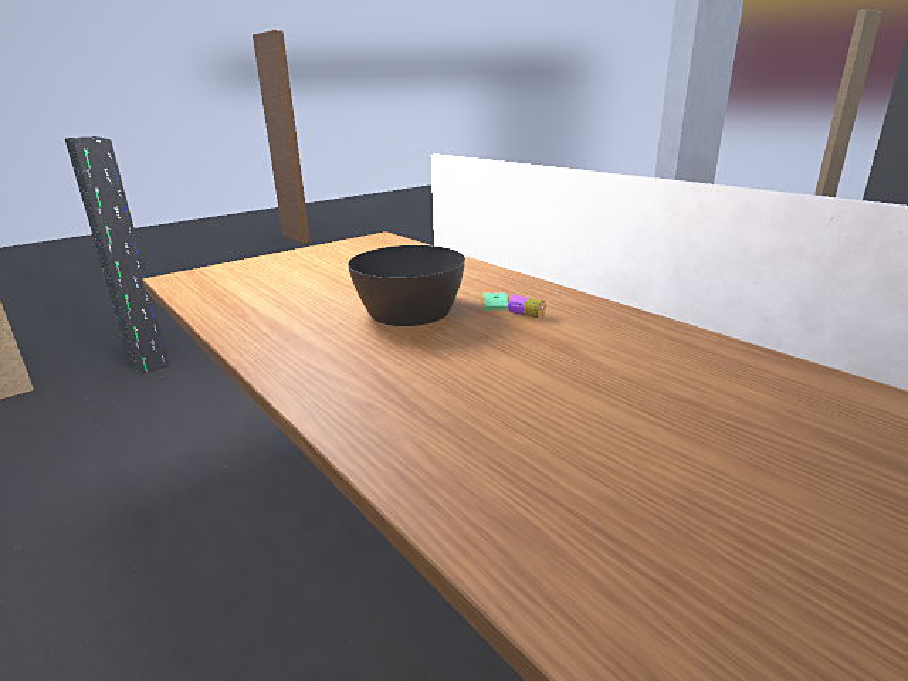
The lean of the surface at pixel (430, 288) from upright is 13 degrees.
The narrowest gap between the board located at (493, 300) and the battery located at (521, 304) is 0.009m.
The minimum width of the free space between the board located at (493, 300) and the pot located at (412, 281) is 0.059m.
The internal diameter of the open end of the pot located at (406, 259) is 0.210m.
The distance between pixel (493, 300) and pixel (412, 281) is 0.212m.
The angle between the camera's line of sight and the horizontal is 24 degrees.
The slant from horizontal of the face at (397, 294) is 76 degrees.
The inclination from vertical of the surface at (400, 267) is 17 degrees.
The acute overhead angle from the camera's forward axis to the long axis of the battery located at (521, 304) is 53 degrees.
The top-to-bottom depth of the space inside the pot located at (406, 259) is 0.091m.
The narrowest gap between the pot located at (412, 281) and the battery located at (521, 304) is 0.094m.
